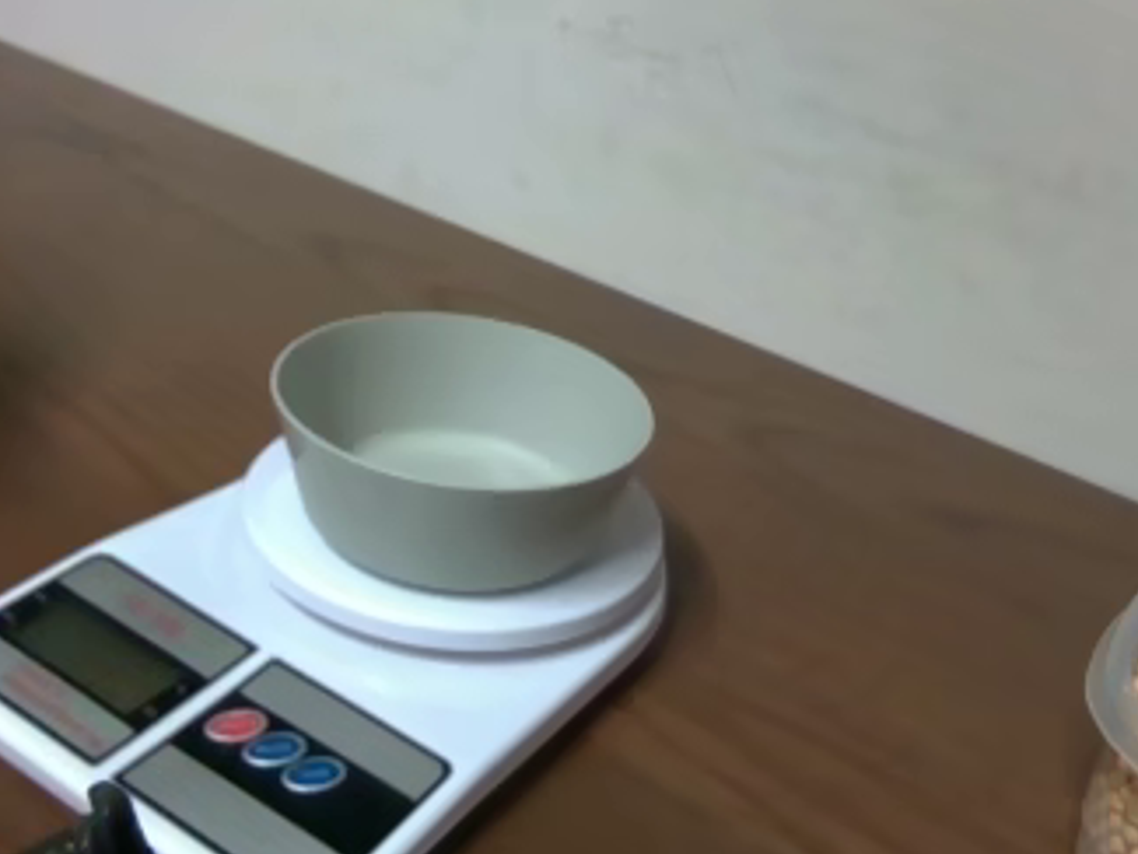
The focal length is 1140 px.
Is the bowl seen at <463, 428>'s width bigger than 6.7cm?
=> Yes.
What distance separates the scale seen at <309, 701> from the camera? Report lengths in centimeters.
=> 32.1cm.
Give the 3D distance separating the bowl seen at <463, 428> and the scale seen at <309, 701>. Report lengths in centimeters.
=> 12.8cm.
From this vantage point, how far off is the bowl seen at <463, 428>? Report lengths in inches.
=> 16.3in.
